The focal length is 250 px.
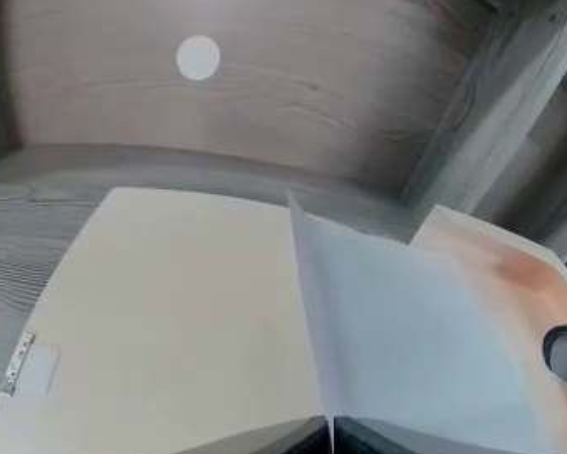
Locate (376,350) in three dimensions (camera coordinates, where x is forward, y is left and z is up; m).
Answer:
(0.141, -0.059, -0.079)

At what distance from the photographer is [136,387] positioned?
0.11 meters

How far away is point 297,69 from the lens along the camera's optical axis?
0.922 ft

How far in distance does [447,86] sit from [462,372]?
32.6cm

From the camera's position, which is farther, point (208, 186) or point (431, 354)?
point (208, 186)

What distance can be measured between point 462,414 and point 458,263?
182mm

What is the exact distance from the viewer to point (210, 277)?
0.17m

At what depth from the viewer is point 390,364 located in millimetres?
134

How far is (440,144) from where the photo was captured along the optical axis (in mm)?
287

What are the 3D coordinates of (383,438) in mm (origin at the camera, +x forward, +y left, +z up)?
(64, -34, -74)

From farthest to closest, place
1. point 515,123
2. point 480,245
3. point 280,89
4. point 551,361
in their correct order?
point 280,89 → point 480,245 → point 515,123 → point 551,361

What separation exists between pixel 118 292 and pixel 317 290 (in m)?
0.14

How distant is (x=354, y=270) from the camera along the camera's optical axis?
0.636 feet

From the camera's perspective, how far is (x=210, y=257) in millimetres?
185

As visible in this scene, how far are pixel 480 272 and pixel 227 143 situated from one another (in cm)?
35.7

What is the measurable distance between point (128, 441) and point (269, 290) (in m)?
0.12

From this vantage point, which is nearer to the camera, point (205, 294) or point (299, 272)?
point (205, 294)

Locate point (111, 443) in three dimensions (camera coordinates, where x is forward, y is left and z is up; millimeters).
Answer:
(83, 88, -95)

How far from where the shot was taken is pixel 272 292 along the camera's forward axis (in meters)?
0.17

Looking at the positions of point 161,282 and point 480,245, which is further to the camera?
point 480,245

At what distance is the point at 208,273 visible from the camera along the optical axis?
0.567 feet

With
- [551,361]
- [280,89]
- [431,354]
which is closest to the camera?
[551,361]

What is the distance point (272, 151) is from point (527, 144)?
15.16 inches
